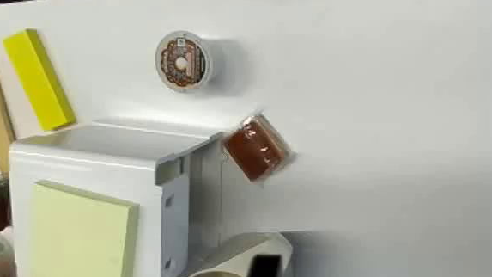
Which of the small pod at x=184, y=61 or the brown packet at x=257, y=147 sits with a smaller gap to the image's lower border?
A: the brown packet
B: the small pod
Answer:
A: the brown packet
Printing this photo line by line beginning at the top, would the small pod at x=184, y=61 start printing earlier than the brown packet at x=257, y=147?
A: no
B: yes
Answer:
B: yes
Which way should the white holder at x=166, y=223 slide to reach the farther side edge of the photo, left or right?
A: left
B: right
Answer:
B: right
